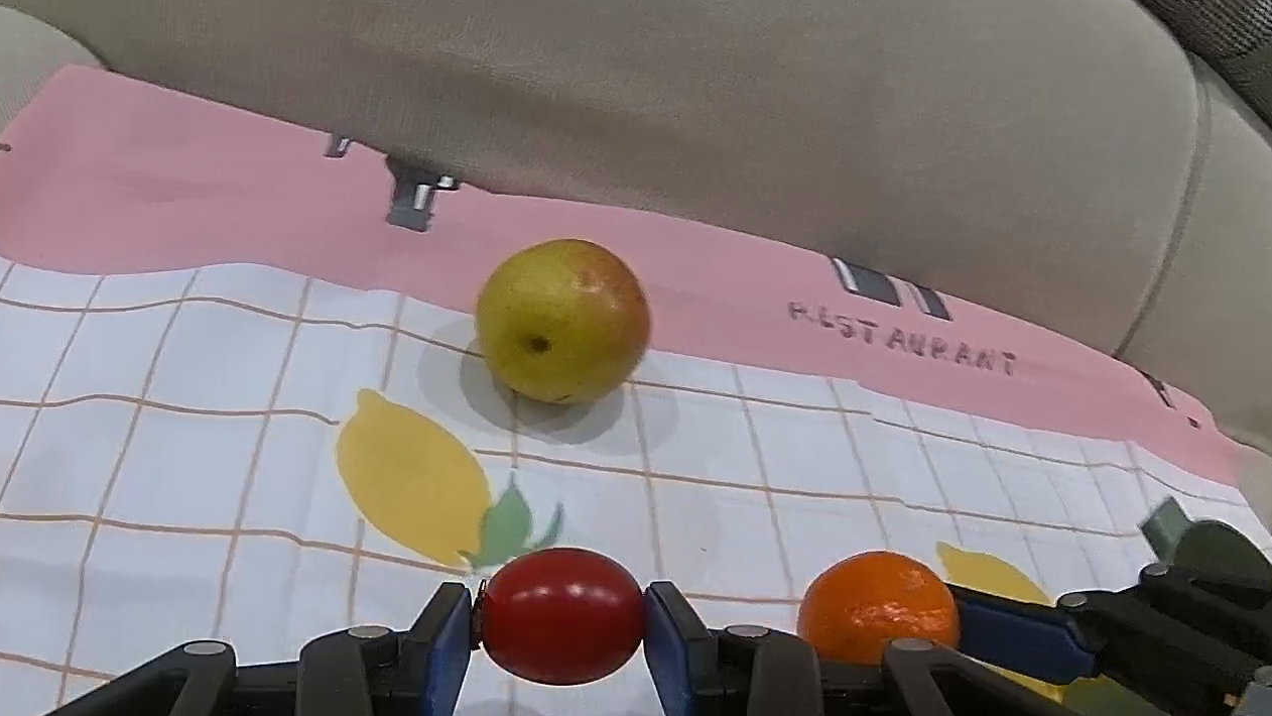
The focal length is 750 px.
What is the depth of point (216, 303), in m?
0.268
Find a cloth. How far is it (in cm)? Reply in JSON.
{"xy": [58, 476], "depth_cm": 21.3}
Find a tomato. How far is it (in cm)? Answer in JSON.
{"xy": [562, 614], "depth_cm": 14.6}
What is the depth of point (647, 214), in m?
0.399
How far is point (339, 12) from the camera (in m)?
0.350
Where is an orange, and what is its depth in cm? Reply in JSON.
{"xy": [877, 604], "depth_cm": 16.5}
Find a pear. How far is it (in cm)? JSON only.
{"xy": [562, 320], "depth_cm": 25.1}
